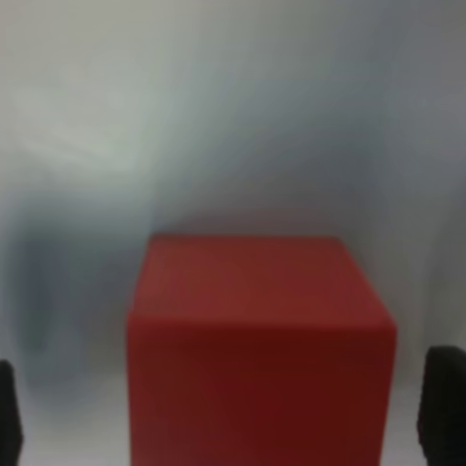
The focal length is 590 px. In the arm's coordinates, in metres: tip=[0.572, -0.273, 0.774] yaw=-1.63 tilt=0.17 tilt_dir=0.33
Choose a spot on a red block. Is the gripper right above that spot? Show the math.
Red block: pixel (262, 337)
Spot straight below the gripper: (206, 381)
Gap right in the picture ≈ 0.009 m
Gap up in the picture ≈ 0.022 m
Picture right, in the arm's axes = (cos(yaw), sin(yaw)) = (cos(-1.63), sin(-1.63)) = (-0.059, -0.998)
Picture up, in the arm's axes = (-sin(yaw), cos(yaw)) = (0.998, -0.059)
Move = gap right * picture right + gap up * picture up = 0.009 * (-0.059, -0.998) + 0.022 * (0.998, -0.059) = (0.021, -0.010) m
Goal = tip + move = (0.572, -0.273) + (0.021, -0.010) = (0.593, -0.283) m
Length of the move = sqrt(0.021^2 + (-0.010)^2) = 0.023 m
Lined up (within 0.02 m)? 0.023 >= 0.02, so no
